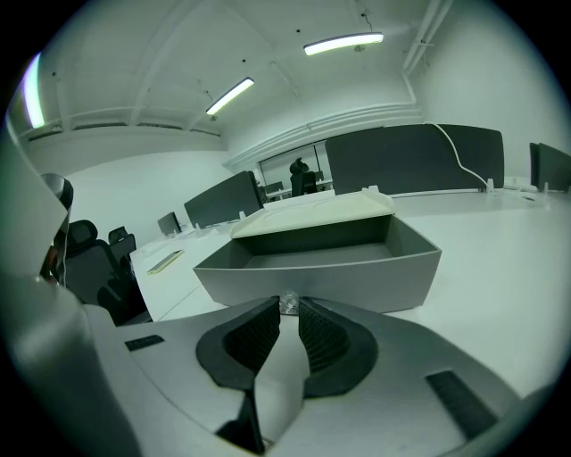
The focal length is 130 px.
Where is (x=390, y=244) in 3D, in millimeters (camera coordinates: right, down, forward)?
(139, 18, 157)

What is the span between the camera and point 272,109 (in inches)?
104.21

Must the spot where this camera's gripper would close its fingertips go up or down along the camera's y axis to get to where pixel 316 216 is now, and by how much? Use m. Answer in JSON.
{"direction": "up", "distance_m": 0.073}

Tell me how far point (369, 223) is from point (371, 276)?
0.111 meters

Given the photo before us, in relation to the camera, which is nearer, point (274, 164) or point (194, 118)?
point (194, 118)

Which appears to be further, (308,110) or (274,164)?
(274,164)

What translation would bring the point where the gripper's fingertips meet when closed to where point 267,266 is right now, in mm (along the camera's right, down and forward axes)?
(-26, 4, 103)

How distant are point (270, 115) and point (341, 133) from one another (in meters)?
1.778

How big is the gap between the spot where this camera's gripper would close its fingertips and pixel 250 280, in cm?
3.5

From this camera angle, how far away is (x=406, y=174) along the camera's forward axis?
0.348 m

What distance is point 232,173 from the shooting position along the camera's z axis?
149.43 inches

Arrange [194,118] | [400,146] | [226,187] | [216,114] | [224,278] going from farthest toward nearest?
[216,114], [194,118], [226,187], [400,146], [224,278]

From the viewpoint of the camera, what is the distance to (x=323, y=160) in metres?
3.191

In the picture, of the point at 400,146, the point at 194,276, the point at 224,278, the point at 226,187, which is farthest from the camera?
the point at 226,187

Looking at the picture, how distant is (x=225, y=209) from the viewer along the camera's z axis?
2.564 ft

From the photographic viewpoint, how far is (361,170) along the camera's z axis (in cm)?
41.0

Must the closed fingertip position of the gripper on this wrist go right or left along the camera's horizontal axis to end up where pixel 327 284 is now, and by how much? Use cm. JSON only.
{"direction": "right", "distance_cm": 4.1}

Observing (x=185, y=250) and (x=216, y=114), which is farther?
(x=216, y=114)

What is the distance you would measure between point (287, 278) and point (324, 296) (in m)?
0.038

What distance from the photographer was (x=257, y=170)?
384.4 centimetres

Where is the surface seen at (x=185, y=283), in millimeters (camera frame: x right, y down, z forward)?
(-223, 114, 240)

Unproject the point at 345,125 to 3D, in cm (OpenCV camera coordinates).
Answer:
(124.9, -228.5, 233.9)

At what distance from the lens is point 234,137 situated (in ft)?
11.036

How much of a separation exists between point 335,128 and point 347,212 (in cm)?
335.9

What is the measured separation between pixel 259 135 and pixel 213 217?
3290 millimetres

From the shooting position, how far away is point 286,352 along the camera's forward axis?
0.094 metres

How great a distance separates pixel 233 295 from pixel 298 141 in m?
3.632
